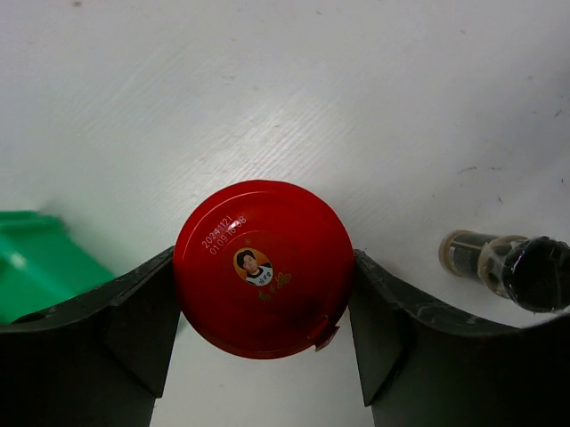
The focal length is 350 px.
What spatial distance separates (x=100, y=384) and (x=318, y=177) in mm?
242

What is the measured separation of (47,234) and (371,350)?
0.948 feet

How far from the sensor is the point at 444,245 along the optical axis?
28.5cm

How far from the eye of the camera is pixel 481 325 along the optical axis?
0.224ft

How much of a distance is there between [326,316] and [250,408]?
0.238m

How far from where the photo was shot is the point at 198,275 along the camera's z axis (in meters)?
0.122

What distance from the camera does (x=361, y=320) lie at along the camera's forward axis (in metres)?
0.125

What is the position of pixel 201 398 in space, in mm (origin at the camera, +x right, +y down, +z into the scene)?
(-70, 166, 316)

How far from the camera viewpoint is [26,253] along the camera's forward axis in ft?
0.804

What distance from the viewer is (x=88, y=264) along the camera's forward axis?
297 millimetres

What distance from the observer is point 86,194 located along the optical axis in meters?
0.317

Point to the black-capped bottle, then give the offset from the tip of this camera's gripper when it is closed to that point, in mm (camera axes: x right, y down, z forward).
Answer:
(508, 264), offset (132, 10, 42)

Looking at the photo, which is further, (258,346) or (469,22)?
(469,22)

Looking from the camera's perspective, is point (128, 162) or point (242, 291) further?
point (128, 162)

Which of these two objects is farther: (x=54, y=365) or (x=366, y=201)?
(x=366, y=201)

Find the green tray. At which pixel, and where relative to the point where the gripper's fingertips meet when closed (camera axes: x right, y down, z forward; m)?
[36, 262], offset (-0.165, 0.016, 0.094)

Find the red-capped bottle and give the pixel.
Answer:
(263,267)

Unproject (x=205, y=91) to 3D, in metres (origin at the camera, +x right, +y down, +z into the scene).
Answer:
(-0.063, -0.109, 0.303)

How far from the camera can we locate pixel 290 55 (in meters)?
0.295

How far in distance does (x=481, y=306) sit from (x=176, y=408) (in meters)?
0.284
